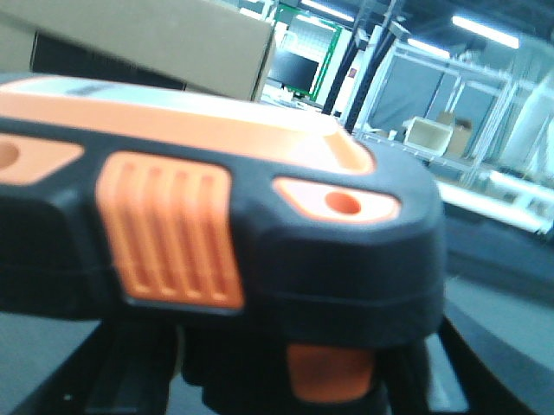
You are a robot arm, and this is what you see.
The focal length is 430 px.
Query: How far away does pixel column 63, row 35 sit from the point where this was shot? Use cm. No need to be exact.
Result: 69 centimetres.
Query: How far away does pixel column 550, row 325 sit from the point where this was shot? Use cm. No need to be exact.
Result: 76 centimetres.
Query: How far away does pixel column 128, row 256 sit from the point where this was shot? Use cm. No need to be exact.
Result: 6 centimetres.
